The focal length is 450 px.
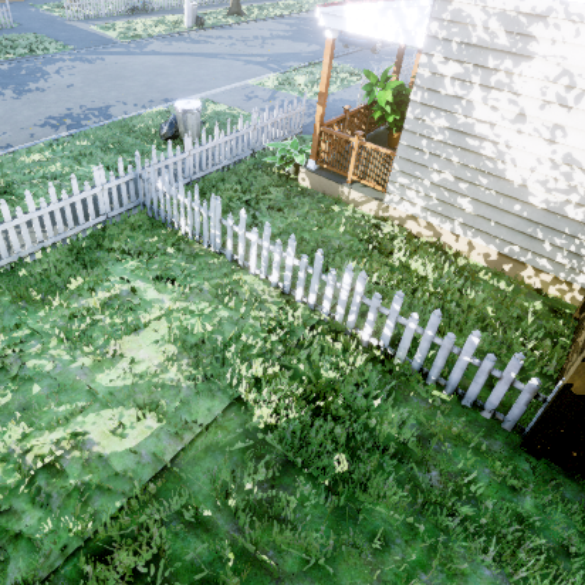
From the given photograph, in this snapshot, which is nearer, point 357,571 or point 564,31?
point 357,571

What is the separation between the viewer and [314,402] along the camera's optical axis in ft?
18.9

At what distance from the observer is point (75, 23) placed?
19009mm

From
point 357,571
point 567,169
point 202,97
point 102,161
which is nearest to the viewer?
point 357,571

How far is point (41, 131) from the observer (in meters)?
10.8

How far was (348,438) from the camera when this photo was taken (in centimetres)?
545

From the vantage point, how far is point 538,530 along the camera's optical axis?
496cm

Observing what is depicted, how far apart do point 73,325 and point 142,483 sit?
7.82ft

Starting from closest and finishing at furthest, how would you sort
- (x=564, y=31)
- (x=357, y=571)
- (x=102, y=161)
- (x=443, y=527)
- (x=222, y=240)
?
(x=357, y=571)
(x=443, y=527)
(x=564, y=31)
(x=222, y=240)
(x=102, y=161)

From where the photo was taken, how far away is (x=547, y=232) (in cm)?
717

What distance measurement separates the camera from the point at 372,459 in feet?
17.1

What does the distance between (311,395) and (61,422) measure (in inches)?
111

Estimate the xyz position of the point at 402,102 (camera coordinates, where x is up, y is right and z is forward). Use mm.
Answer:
(4230, 2420, 9756)

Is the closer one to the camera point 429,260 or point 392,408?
point 392,408

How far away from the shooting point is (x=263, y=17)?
77.9 feet

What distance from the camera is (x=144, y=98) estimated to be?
13.1 m

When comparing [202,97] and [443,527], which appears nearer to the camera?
[443,527]

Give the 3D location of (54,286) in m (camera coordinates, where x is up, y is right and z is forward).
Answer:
(0.12, -3.52, 6.54)

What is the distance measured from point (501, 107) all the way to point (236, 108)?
8429 millimetres

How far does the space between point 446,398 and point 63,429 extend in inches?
177

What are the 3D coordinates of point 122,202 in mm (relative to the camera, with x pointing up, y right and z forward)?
(1675, -3125, 7997)

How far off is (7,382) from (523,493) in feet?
19.2

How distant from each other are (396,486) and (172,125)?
30.1 feet
